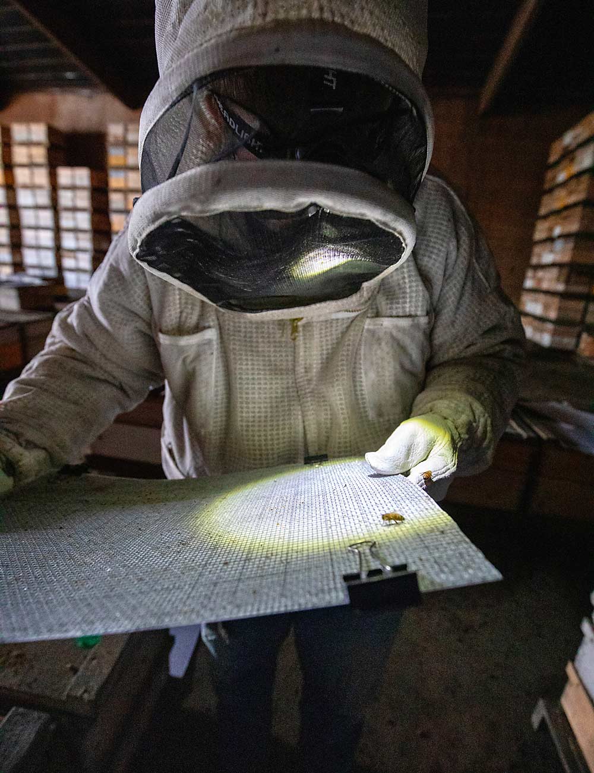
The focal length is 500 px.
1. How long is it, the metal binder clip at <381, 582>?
Approx. 56 mm.
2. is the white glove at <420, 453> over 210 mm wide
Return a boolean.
False
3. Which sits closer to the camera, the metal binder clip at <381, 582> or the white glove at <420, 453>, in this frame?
The metal binder clip.
